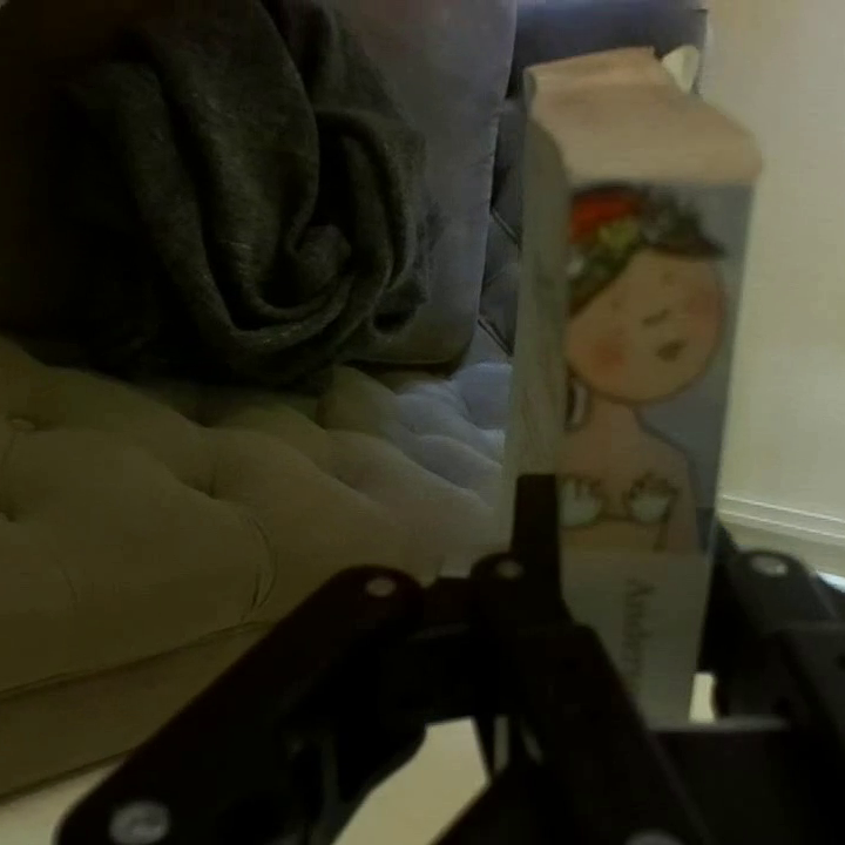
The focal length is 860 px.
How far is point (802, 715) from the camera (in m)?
0.090
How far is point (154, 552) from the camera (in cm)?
56.5
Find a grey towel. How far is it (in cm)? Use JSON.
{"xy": [247, 191], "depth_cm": 71.4}
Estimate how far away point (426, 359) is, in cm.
121.5
